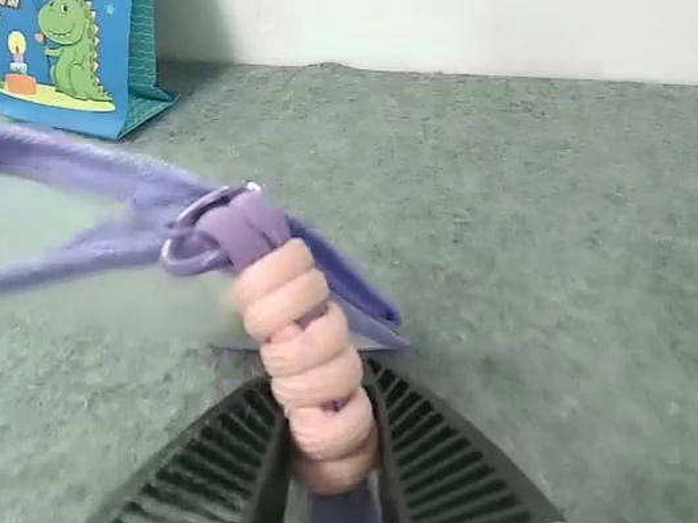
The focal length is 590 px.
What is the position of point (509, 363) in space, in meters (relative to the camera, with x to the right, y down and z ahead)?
(0.080, 0.051, 0.294)

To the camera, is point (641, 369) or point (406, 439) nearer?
point (406, 439)

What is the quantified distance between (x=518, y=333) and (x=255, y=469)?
235 mm

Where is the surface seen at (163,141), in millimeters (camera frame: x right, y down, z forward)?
(-159, -103, 522)

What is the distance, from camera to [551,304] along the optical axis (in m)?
0.314

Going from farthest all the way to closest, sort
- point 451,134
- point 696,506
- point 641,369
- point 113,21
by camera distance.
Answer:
point 113,21 → point 451,134 → point 641,369 → point 696,506

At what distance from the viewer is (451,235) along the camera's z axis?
0.367m

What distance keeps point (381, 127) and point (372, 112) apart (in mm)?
25

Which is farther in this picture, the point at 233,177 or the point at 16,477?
the point at 233,177

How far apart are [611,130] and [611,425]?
0.758 ft

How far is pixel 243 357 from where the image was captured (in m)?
0.333

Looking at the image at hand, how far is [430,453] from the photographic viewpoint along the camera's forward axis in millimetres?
95

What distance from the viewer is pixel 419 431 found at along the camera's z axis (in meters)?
0.102

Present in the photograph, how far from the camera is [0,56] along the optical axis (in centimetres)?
57.7

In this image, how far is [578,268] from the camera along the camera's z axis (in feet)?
1.073

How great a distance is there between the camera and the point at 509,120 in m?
0.440

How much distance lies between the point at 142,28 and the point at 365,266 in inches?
12.43
